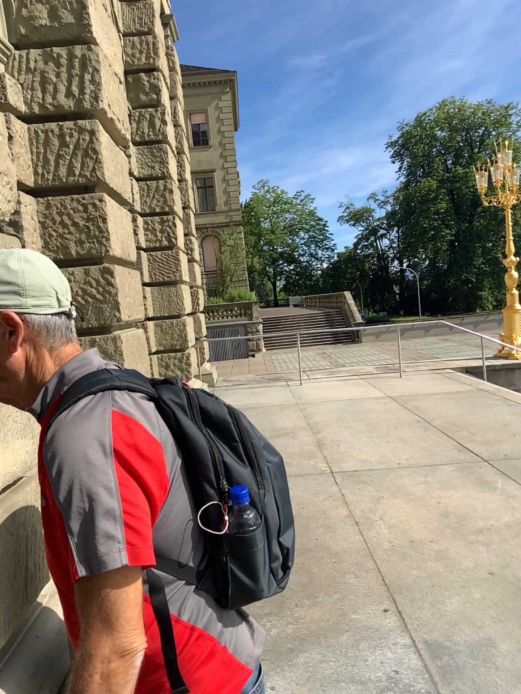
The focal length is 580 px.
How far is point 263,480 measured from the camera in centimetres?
99

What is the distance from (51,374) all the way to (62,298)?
133 millimetres

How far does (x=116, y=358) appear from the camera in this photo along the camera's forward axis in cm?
419

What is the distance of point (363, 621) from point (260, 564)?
2.15m

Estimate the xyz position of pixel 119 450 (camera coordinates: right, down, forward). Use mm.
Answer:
(-207, 164, 856)

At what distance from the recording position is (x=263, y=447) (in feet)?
3.33

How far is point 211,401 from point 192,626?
36 cm

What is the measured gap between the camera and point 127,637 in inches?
32.3

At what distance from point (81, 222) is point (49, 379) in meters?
3.46

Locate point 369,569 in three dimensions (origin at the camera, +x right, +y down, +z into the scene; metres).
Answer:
(0.62, 1.31, 3.29)

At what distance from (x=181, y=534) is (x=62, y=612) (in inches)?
8.8

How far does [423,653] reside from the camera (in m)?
2.53

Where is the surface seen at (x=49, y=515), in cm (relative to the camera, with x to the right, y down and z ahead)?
(-35, 29, 96)

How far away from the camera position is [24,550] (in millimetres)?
2092

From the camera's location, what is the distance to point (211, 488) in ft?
3.15

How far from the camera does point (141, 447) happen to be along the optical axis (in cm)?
87

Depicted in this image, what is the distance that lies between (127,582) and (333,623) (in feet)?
7.51

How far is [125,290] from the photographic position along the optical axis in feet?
14.1
